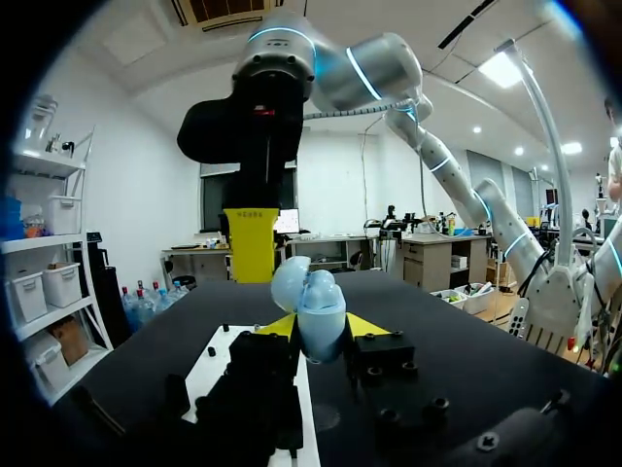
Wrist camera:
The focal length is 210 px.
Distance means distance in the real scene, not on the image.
(1) What's the distance between the spot at pixel (x=399, y=193) and the spot at pixel (x=184, y=303)? Tell me briefly.
Solution: Approximately 3.06 meters.
(2) Checking: how far is the spot at pixel (x=439, y=86) from my camera right now? Tell me briefly.
Solution: About 1.51 meters.
(3) What's the distance from my viewpoint to the spot at pixel (x=179, y=193)? Answer in a sentence.
Solution: The camera is 2.55 meters from the spot at pixel (x=179, y=193).
(4) How far is the spot at pixel (x=411, y=191) from where the picture was taken? Tell me briefly.
Solution: Roughly 2.92 meters.
